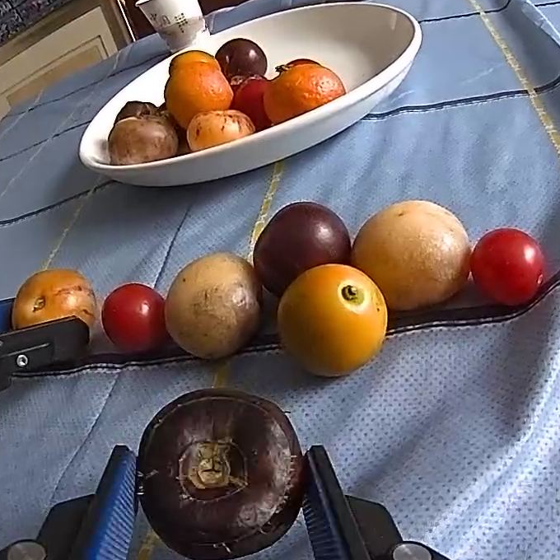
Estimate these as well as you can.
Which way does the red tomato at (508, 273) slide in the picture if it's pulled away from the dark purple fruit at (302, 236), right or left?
right
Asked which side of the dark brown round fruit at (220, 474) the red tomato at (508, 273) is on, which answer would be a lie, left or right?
left
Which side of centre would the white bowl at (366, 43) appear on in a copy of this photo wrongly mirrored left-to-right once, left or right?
left
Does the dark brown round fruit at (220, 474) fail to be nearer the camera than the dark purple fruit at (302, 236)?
no
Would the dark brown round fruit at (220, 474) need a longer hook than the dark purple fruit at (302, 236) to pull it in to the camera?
no
